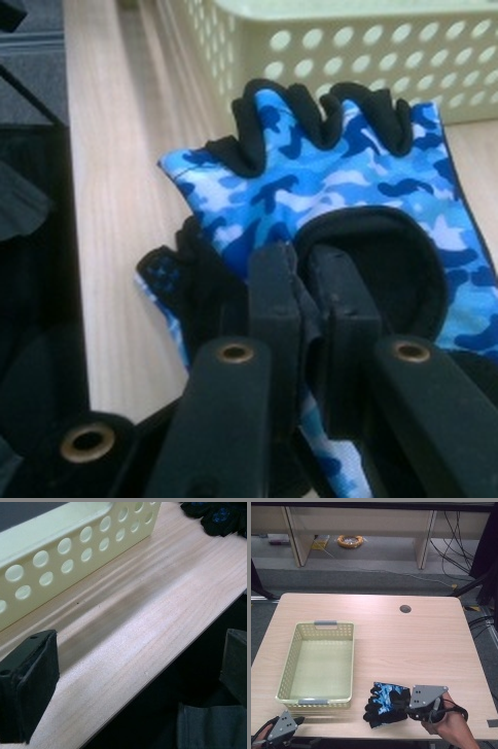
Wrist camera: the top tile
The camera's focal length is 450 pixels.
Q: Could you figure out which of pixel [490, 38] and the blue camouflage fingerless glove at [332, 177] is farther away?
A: Pixel [490, 38].
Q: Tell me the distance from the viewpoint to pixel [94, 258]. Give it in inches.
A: 8.1 inches.
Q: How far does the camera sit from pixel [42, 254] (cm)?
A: 33.0 centimetres.
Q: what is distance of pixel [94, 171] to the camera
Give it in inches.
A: 9.1 inches.
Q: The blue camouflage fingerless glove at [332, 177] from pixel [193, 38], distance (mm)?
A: 219 millimetres.
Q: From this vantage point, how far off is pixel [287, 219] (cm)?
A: 11.2 centimetres.
